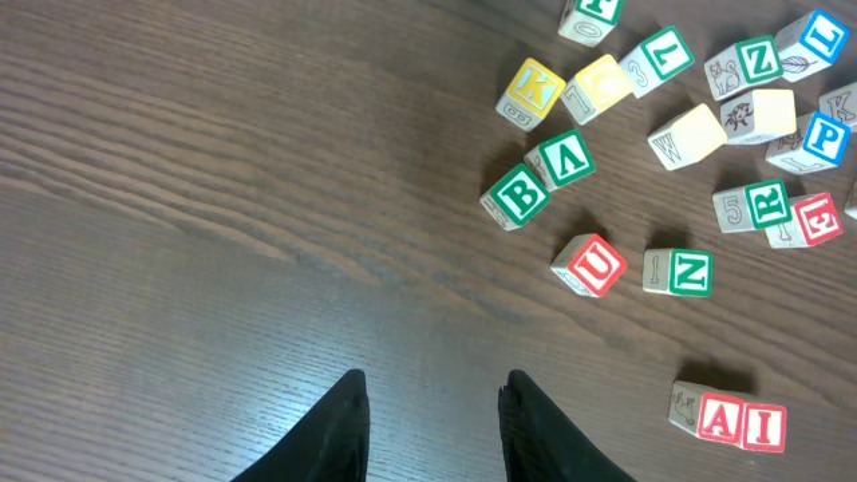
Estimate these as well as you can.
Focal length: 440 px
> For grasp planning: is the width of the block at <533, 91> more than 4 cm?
No.
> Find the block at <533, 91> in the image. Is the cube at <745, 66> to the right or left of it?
Right.
